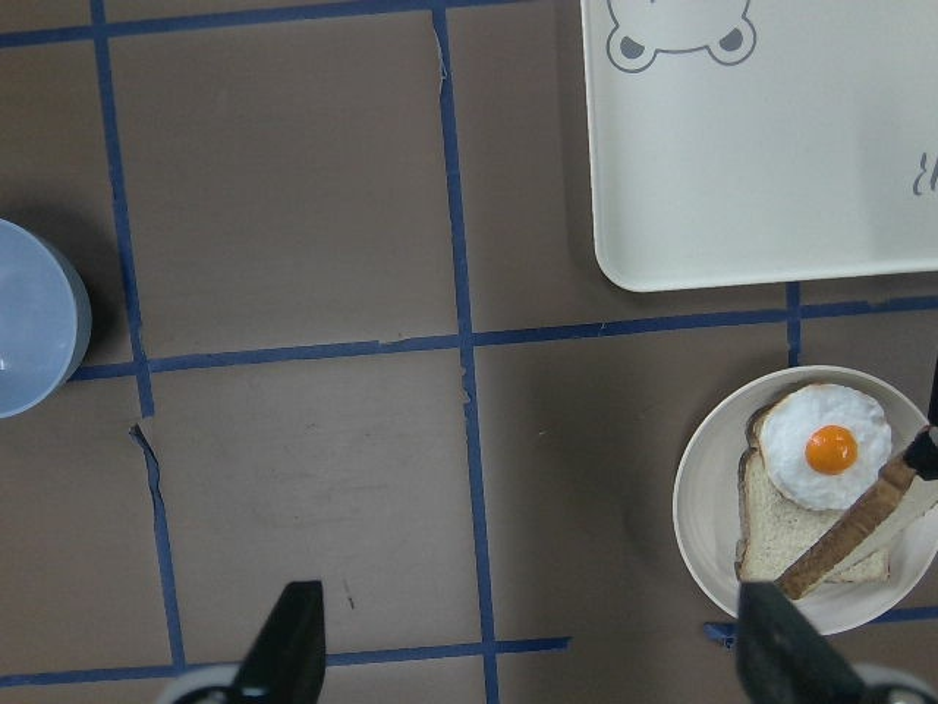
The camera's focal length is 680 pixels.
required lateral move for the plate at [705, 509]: Right
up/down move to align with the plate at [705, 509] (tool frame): 0.095 m down
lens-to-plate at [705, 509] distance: 0.509 m
